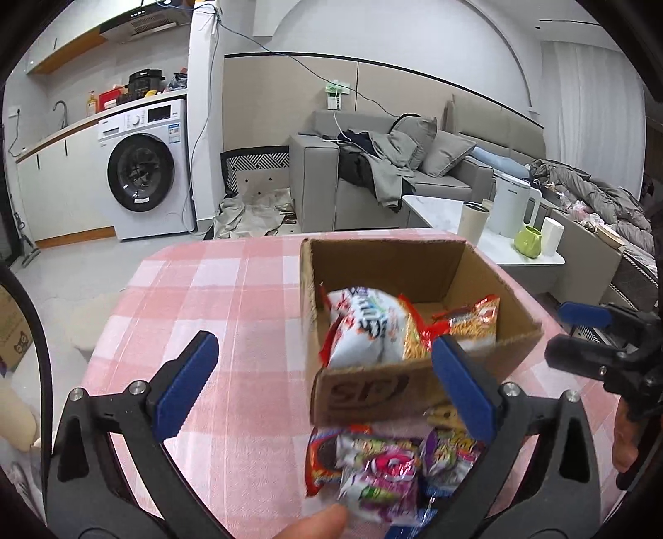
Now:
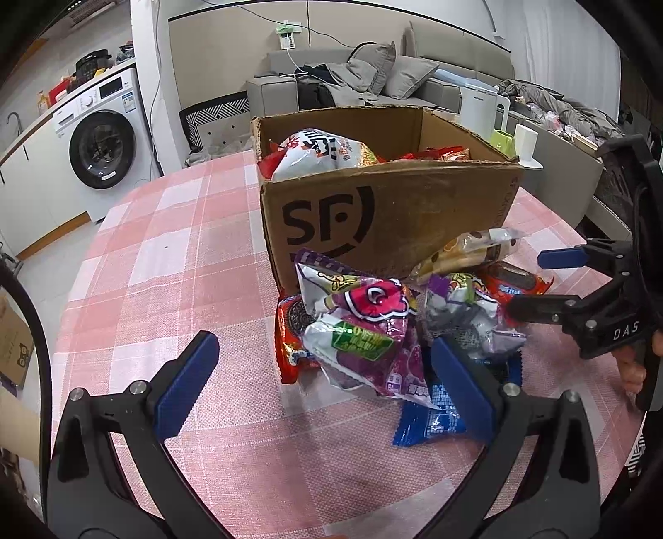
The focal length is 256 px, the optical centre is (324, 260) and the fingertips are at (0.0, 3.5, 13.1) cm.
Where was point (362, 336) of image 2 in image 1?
[380, 494]
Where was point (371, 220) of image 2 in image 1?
[401, 390]
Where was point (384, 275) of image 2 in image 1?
[400, 420]
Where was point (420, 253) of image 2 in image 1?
[435, 402]
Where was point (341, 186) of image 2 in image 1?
[385, 375]
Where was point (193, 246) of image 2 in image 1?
[229, 344]
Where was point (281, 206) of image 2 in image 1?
[332, 385]
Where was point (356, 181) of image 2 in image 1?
[397, 372]
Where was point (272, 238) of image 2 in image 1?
[317, 400]
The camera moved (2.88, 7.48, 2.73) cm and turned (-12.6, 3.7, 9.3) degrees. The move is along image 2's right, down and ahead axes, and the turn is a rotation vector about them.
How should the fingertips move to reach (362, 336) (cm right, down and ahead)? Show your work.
Same point in image 1: (380, 494)
Lens distortion: too large to triangulate
Depth by eye ≈ 10.1 cm
Right of the camera = (x - centre x) * depth / focal length = (362 - 324) * 10.1 / 256 = 1.5 cm
Down from the camera = (y - centre y) * depth / focal length = (336 - 260) * 10.1 / 256 = 3.0 cm
From the fingertips = (right, down, depth) - fingertips = (1.5, 3.0, 10.1) - (0.0, 3.5, 13.1) = (1.5, -0.5, -3.0) cm
If I closed now, would that point be between the fingertips? maybe
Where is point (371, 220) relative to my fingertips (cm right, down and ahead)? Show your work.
Same point in image 1: (401, 390)
Lens distortion: too large to triangulate
Depth by eye ≈ 16.3 cm
Right of the camera = (x - centre x) * depth / focal length = (371 - 324) * 16.3 / 256 = 3.0 cm
Down from the camera = (y - centre y) * depth / focal length = (220 - 260) * 16.3 / 256 = -2.5 cm
From the fingertips = (right, down, depth) - fingertips = (3.0, -2.5, 16.3) - (0.0, 3.5, 13.1) = (3.0, -6.0, 3.2) cm
If I closed now, would that point be between the fingertips? no
